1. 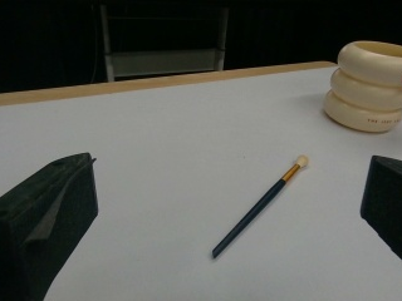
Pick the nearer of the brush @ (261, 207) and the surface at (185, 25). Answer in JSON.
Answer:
{"value": "brush @ (261, 207)"}
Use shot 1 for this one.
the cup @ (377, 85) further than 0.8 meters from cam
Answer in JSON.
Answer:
{"value": false}
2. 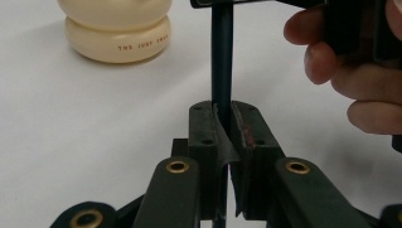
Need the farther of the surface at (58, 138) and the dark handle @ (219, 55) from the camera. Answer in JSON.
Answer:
{"value": "surface at (58, 138)"}
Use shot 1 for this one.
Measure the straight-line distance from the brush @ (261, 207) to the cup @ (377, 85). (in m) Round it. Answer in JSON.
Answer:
{"value_m": 0.23}
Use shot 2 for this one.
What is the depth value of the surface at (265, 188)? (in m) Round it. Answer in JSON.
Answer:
{"value_m": 0.08}
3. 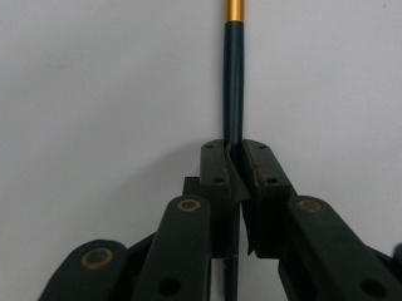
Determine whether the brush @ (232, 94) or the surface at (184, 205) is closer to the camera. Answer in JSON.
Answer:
{"value": "surface at (184, 205)"}
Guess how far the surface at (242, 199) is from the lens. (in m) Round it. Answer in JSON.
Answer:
{"value_m": 0.09}
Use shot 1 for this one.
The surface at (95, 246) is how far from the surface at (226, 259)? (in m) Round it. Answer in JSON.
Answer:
{"value_m": 0.09}
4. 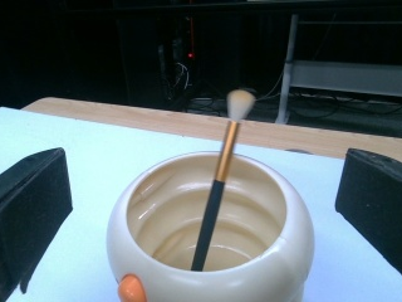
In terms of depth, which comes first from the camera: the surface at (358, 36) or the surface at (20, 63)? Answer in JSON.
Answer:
{"value": "surface at (20, 63)"}
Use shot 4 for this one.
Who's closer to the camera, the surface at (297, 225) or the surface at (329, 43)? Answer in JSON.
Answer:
{"value": "surface at (297, 225)"}
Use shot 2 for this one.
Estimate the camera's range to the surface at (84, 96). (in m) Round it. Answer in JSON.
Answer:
{"value_m": 0.22}
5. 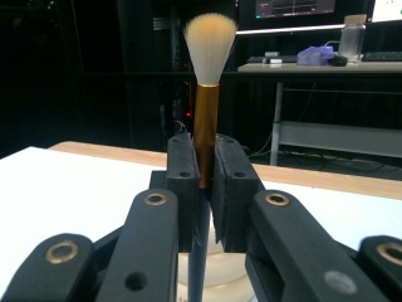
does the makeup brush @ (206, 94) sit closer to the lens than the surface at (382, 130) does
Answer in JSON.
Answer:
{"value": true}
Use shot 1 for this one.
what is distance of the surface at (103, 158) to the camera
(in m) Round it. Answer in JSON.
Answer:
{"value_m": 0.28}
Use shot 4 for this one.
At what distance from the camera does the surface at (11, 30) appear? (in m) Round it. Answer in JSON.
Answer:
{"value_m": 1.09}
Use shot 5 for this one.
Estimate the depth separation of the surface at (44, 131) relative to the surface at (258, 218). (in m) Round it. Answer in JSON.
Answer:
{"value_m": 1.27}
